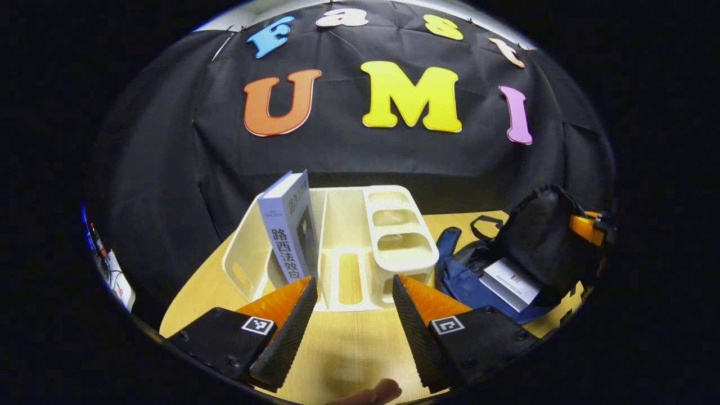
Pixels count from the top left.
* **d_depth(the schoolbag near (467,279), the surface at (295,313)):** 21.7cm
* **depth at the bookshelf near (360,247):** 45.3cm
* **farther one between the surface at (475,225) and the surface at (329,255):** the surface at (475,225)
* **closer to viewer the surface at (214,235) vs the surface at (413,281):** the surface at (413,281)
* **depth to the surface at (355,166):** 56.2cm
